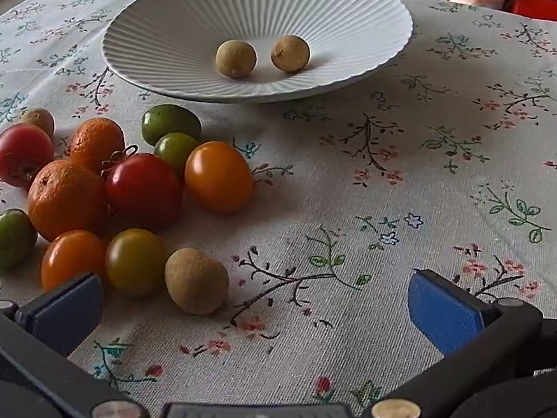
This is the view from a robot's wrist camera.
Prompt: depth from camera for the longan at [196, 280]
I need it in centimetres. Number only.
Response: 17.5

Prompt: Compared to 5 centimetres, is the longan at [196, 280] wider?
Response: nope

